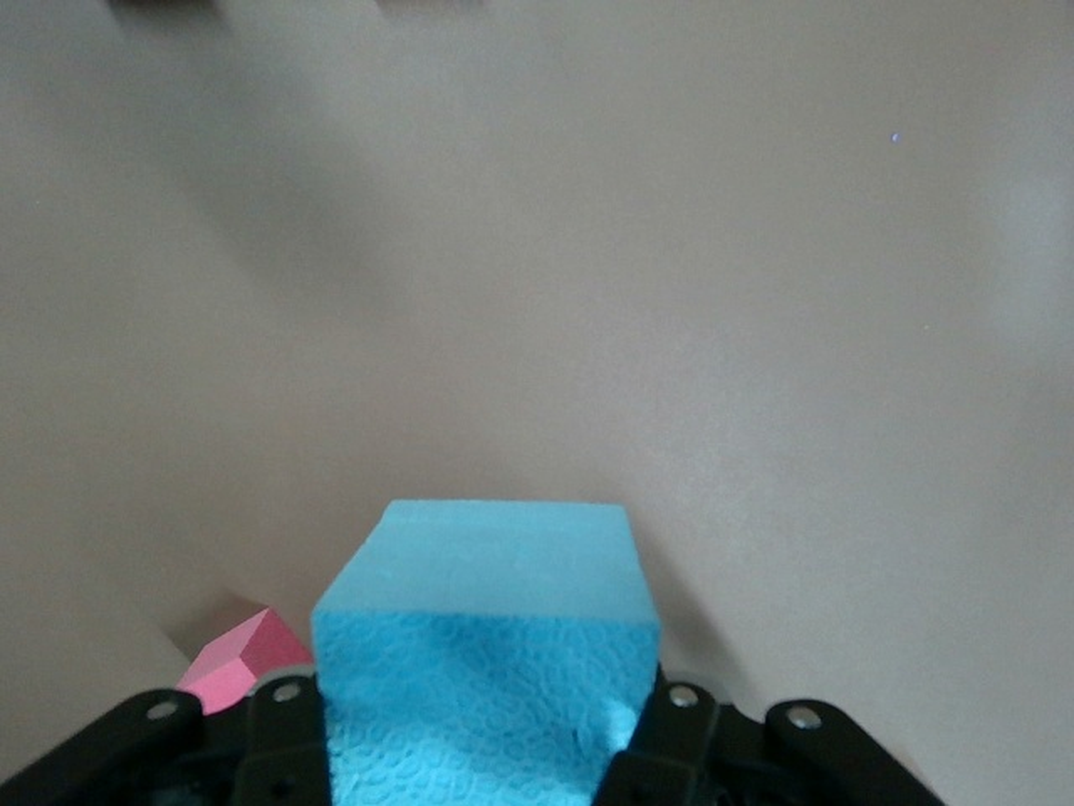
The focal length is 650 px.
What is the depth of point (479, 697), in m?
0.105
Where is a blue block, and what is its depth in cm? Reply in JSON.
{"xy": [487, 637], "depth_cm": 10.4}
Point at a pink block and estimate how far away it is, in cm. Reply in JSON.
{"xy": [225, 670], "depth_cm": 41.7}
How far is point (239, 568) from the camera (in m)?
0.461
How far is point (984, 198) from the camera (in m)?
0.429
